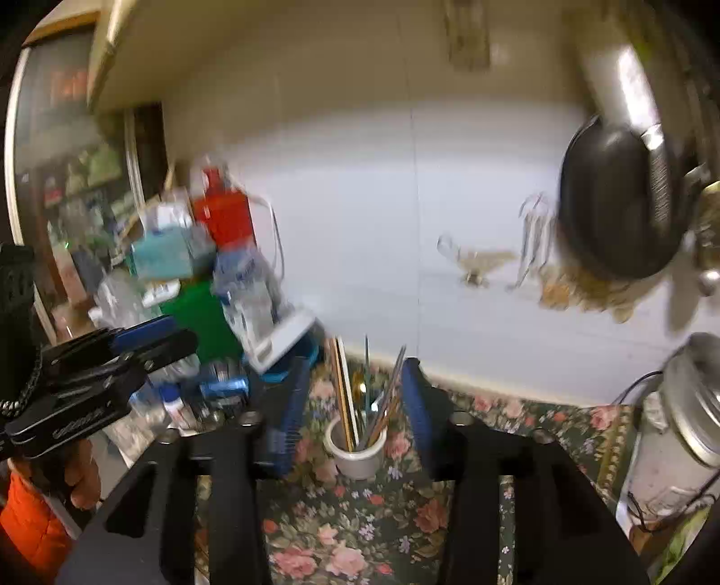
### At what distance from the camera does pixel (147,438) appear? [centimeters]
Close to 43.0 cm.

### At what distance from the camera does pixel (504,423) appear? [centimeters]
Close to 44.4 cm.

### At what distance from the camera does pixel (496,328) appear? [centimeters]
Close to 44.4 cm.

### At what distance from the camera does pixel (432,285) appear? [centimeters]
Close to 47.9 cm.

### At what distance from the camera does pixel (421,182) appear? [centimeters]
Close to 40.5 cm.

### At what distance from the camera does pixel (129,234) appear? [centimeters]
Close to 58.6 cm.

